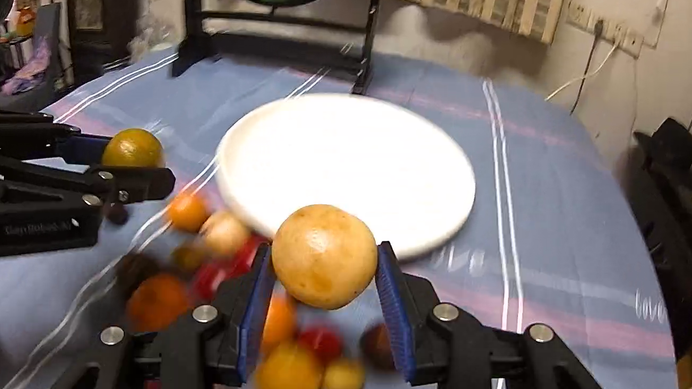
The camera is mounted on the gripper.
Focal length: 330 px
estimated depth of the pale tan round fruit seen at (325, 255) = 10 cm
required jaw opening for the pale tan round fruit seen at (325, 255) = 4 cm
